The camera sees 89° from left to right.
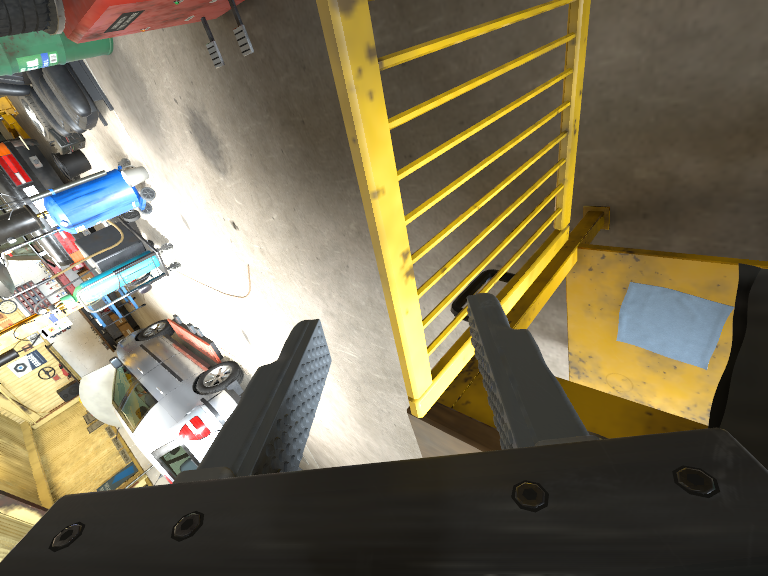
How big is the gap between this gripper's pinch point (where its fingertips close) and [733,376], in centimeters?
51.7

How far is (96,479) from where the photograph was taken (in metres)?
7.867

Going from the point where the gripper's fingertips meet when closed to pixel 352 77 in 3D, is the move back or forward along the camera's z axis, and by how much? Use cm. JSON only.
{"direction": "forward", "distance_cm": 3.5}

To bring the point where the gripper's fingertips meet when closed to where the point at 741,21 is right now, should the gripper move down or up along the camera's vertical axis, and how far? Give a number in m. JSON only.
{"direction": "up", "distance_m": 0.530}

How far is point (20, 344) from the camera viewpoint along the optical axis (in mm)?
9527

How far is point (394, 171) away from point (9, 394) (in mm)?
13188

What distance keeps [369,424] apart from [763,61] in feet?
10.266

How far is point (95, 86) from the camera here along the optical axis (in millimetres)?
3100

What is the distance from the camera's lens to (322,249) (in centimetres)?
225.1

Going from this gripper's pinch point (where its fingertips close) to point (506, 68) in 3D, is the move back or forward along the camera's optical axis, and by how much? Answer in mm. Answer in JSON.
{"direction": "forward", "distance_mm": 142}

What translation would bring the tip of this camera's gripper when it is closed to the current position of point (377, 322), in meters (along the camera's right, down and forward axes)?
(-0.043, 0.185, 2.144)

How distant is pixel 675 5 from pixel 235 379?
17.304ft

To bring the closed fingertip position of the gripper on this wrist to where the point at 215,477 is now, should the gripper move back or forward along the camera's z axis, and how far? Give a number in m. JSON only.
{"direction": "back", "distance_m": 0.072}

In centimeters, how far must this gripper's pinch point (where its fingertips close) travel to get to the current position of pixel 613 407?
59.0

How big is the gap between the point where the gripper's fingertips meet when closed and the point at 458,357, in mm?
219

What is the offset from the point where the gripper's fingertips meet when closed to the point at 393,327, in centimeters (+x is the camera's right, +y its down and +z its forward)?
(0.2, 1.2, 12.9)

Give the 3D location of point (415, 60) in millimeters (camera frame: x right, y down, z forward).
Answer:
(100, -719, 1242)

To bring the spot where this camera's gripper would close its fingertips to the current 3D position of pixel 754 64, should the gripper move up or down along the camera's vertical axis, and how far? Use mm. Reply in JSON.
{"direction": "up", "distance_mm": 458}

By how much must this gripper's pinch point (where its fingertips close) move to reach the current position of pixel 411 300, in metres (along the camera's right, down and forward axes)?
(0.014, -0.007, 0.122)

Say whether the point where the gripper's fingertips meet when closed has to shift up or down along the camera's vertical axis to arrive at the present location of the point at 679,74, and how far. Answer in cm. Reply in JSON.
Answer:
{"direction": "up", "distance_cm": 48.1}
